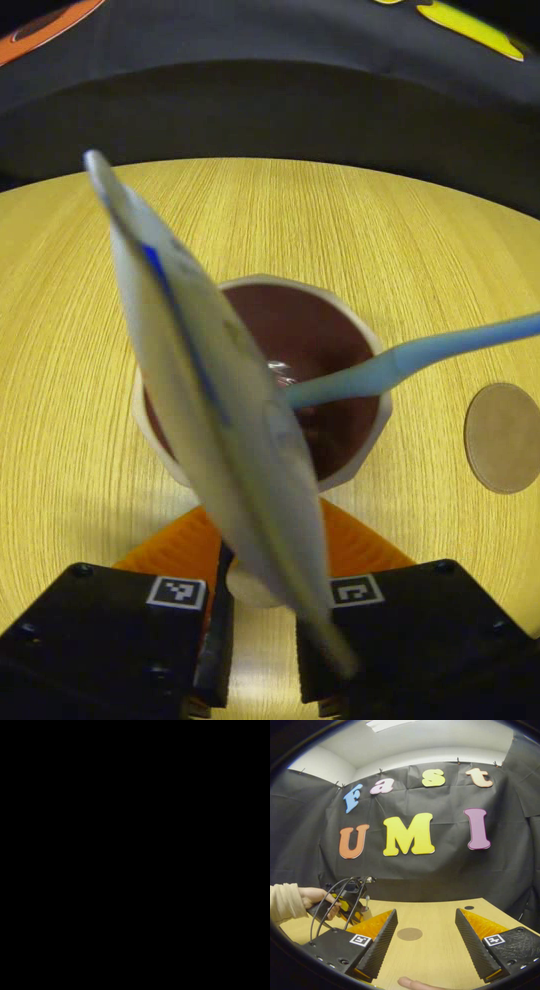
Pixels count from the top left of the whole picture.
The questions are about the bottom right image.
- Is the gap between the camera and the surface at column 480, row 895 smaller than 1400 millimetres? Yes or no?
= yes
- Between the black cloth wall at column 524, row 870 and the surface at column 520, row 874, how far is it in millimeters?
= 50
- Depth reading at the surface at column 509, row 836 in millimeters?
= 538
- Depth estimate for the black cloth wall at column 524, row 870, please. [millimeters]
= 471
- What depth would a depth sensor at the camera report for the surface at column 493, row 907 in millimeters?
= 444
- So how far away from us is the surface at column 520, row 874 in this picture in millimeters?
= 485
